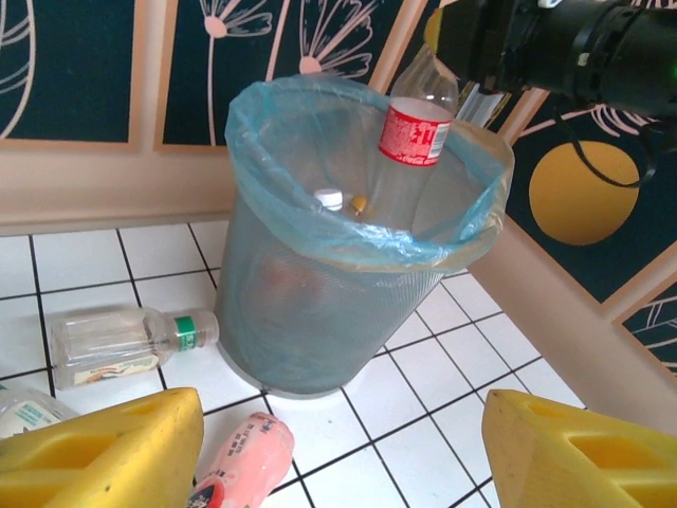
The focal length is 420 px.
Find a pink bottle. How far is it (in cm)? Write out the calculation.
Location: (252, 463)
Endpoints: (218, 454), (272, 489)
Span in pixels = √((272 − 218)² + (489 − 454)²) = 64 px
Actual span ≈ 5.9 cm
Distance = focal length × actual span / span in pixels = 420 × 5.9 / 64 = 38.7 cm
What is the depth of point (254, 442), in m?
0.381
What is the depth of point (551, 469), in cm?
6.5
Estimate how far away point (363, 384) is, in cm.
54.9
